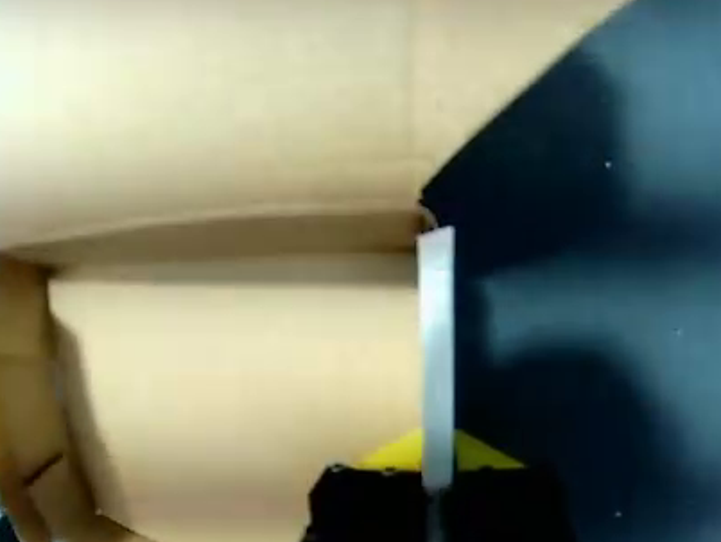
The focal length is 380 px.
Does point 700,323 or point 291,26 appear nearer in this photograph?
point 700,323

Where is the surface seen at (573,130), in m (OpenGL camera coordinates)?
(0.062, 0.044, -0.094)

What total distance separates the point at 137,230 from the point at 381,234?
3.85 inches

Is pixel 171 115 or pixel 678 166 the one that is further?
pixel 171 115

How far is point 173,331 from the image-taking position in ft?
0.411

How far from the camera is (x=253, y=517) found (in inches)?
4.64

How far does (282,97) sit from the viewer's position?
0.116 metres

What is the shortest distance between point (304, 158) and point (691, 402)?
0.153 metres

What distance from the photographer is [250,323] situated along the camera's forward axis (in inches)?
4.62

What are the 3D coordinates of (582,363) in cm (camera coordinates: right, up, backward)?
(6.4, -2.7, -9.4)

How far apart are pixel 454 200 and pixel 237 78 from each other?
0.091 meters

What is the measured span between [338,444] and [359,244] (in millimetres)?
62

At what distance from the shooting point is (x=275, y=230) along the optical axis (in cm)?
11.5

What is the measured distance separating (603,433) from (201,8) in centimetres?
22.8

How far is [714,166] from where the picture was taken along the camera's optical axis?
82mm

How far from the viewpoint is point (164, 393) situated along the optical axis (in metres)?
0.125

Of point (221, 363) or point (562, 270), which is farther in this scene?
point (221, 363)

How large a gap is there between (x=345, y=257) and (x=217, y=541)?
0.437 ft

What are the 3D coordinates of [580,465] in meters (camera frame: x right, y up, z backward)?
(0.067, -0.063, -0.093)

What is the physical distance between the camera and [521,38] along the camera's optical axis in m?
0.098

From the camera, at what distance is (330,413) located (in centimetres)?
11.0
